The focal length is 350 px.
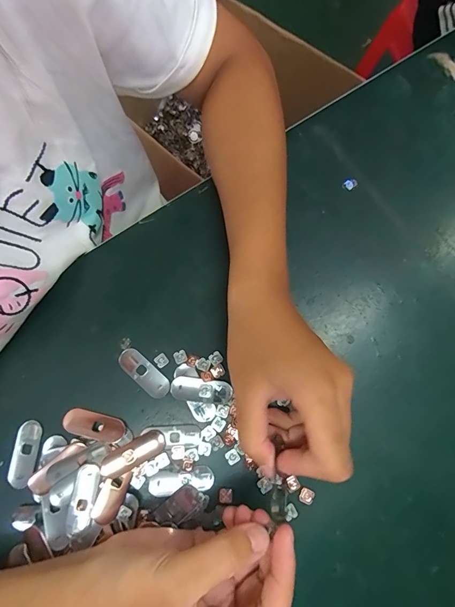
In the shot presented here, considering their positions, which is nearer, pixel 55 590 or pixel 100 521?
pixel 55 590

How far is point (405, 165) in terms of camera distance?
0.330m

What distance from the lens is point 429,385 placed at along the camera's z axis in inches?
11.31

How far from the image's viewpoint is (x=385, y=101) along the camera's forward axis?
1.140ft

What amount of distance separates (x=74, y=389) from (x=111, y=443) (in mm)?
53

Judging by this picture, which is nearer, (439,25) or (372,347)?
(372,347)

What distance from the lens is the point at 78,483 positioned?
0.265 m

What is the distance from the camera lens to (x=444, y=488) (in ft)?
0.890

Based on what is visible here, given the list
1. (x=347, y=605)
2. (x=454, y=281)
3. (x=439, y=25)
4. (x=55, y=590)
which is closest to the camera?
(x=55, y=590)

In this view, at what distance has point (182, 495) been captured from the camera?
0.268 m

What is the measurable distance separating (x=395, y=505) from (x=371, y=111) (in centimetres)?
35.3

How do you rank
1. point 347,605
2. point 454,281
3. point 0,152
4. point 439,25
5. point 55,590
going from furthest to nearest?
1. point 439,25
2. point 454,281
3. point 347,605
4. point 0,152
5. point 55,590

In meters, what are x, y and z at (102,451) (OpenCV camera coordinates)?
(-0.098, 0.116, 0.273)

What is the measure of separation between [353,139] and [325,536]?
13.50 inches

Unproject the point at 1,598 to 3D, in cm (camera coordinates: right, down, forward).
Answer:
(-13.2, 17.3, 20.5)

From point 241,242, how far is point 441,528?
0.863 ft

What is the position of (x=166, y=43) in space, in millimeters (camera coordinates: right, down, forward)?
(-45, -193, 259)

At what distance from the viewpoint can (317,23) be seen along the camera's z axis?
4.504ft

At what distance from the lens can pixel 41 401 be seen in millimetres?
284

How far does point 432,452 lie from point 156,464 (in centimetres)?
21.9

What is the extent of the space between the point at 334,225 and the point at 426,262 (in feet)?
0.286

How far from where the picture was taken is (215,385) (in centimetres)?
28.5

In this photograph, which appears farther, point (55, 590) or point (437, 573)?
point (437, 573)
